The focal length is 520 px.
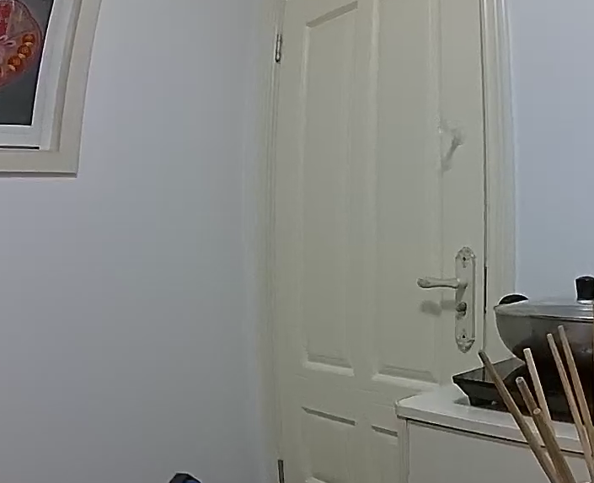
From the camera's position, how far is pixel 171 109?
170.7 cm

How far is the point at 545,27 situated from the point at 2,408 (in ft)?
5.76

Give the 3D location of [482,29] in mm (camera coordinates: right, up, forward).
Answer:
(445, 565, 1217)

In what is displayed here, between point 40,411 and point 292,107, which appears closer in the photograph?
point 40,411

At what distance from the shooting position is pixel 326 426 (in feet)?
5.28

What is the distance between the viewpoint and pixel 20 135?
4.751ft

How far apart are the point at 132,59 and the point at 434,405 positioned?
1453mm

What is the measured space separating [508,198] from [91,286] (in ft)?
3.94

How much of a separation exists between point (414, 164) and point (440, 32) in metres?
0.38

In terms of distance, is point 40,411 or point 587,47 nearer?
point 587,47

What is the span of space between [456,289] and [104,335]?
1.05m

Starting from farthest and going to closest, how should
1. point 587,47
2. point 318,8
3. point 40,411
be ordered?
1. point 318,8
2. point 40,411
3. point 587,47

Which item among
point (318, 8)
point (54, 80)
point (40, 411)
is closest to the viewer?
point (40, 411)

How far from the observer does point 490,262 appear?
117.3cm

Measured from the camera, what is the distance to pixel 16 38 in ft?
4.71

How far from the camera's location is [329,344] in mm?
1604

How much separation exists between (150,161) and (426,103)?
88.2cm

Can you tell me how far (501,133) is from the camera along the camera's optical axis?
116.3 cm

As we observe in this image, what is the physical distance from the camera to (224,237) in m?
1.82

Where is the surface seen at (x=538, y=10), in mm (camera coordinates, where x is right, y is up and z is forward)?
(552, 597, 1102)

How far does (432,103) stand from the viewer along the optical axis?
1333mm

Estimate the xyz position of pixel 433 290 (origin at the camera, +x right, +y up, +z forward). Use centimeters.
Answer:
(35.0, -12.3, 130.5)

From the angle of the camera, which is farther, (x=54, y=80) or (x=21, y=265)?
(x=54, y=80)
